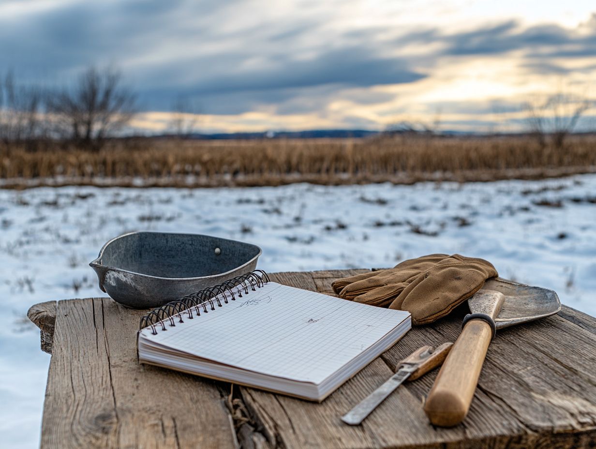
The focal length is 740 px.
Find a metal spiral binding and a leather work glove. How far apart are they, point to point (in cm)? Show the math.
Metal spiral binding: at (202, 300), depth ≈ 61.0 cm
Leather work glove: at (419, 285), depth ≈ 63.6 cm
Difference in the image plane ≈ 18.4 cm
Depth difference = 63.6 - 61.0 = 2.6 cm
Total distance = √(difference in the image plane² + depth difference²) = √(18.4² + 2.6²) = 18.6 cm
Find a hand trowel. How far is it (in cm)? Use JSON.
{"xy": [478, 340], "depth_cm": 52.7}
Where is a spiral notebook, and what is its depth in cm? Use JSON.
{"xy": [269, 336], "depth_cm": 55.1}
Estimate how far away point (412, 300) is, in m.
0.632
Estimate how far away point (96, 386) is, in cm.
52.0
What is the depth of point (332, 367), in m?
0.510
